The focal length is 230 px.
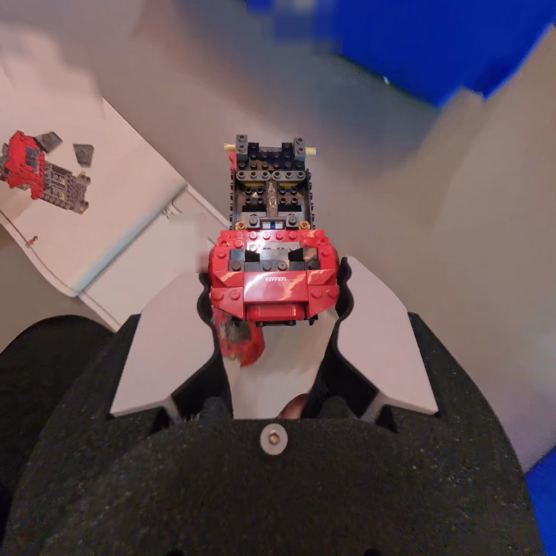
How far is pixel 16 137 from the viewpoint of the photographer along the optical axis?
18.9 cm

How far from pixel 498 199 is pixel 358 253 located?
12.0cm

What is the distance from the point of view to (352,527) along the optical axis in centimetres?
3.9

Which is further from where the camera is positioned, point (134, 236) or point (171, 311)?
point (134, 236)

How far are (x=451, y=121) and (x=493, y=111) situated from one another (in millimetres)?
35

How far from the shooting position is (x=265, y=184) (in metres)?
0.160

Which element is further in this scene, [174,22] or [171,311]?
[174,22]

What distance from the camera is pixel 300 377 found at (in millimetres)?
185

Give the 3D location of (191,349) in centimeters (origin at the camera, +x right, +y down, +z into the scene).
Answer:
(-2.7, 2.3, 7.4)

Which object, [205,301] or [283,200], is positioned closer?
[205,301]

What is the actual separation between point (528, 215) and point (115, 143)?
1.100ft

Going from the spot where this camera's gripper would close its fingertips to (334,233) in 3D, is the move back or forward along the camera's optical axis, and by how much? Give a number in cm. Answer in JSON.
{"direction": "forward", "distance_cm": 4.5}

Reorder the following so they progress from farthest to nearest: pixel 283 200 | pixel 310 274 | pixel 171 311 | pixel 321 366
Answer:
pixel 321 366
pixel 283 200
pixel 310 274
pixel 171 311

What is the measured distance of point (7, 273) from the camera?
0.622 ft

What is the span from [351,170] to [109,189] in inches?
7.60

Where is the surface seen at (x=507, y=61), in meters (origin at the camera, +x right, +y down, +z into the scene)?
(0.127, -0.119, 0.129)

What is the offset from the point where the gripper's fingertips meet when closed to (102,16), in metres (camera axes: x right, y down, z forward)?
(-0.143, -0.205, 0.048)

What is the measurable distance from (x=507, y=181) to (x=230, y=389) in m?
0.277

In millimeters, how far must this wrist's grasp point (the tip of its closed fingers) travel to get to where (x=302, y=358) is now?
87

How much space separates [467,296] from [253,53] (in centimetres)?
26.2

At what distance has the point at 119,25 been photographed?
7.55 inches

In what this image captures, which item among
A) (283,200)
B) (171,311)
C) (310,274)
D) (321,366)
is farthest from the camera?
(321,366)

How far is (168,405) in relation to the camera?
0.198 feet

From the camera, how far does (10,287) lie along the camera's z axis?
0.622 ft

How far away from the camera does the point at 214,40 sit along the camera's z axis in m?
0.191

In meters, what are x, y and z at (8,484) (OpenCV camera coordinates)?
(-0.193, 0.148, 0.167)

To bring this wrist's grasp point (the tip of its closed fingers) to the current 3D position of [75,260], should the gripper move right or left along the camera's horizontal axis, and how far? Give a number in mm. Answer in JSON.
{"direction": "left", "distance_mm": 153}
